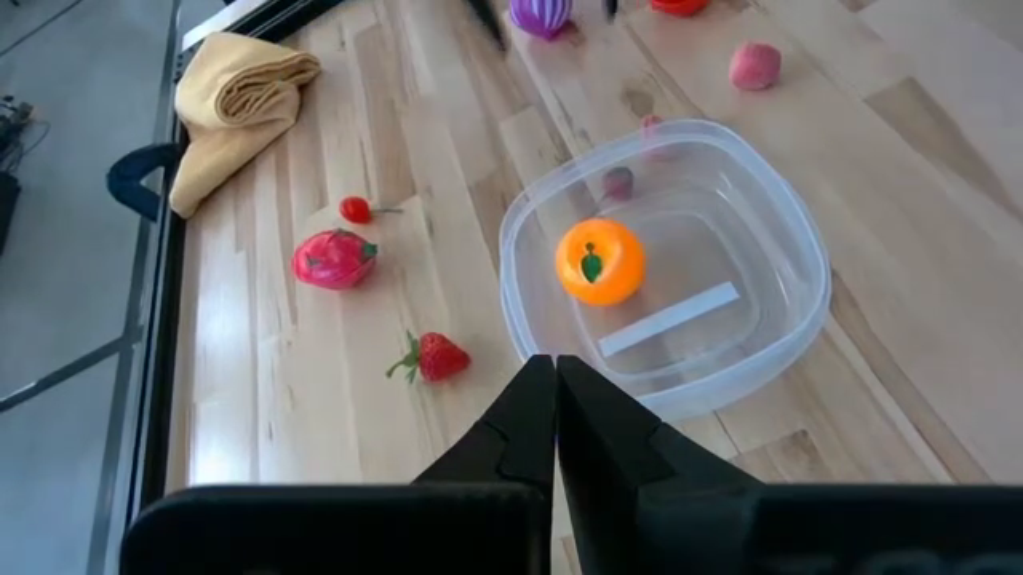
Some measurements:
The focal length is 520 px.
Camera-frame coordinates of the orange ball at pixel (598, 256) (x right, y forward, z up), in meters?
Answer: (0.050, 0.312, 0.021)
